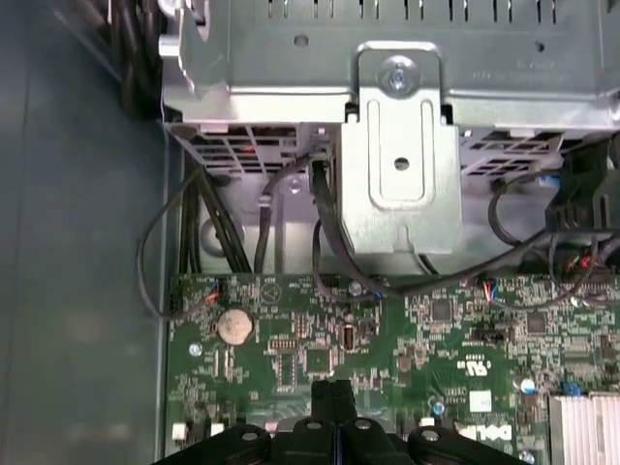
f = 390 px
Could you check if the surface at (x=51, y=47) is closer to the camera than 0.05 m?
Options: No | Yes

No

If you measured straight from the coin battery @ (x=234, y=326) to the metal drive cage @ (x=397, y=145) with a ruler, what would you get?
Options: 0.067 m | 0.033 m | 0.135 m

0.135 m

Given the coin battery @ (x=234, y=326) and the metal drive cage @ (x=397, y=145), return the one farther from the camera.
Options: the coin battery | the metal drive cage

the coin battery

